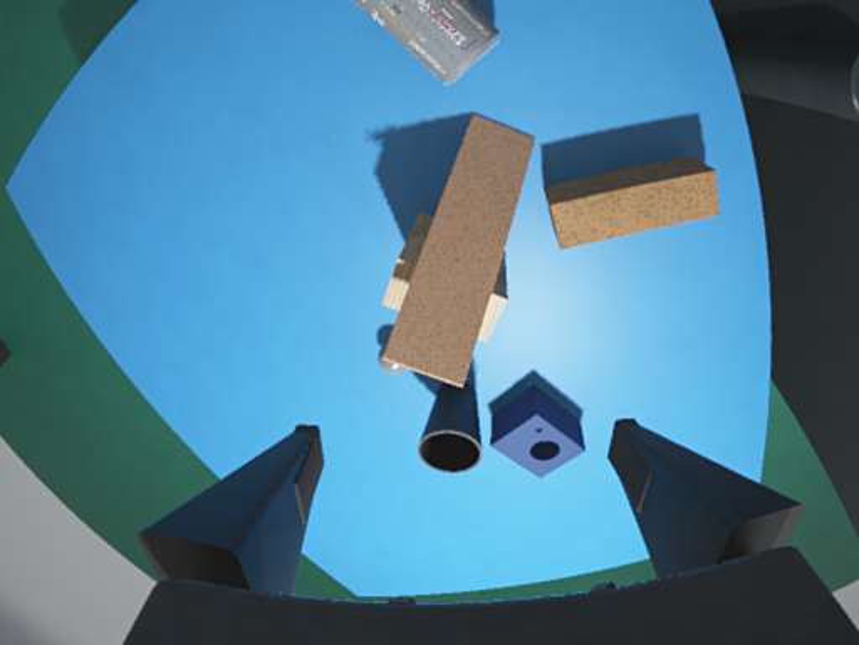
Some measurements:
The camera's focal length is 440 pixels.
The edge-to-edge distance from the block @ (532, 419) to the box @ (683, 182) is 20.1 cm.
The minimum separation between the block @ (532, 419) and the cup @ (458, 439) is 2.5 cm.
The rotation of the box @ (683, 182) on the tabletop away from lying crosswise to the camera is 19°.
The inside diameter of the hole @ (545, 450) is 3.8 cm.
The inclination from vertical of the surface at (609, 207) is 90°.
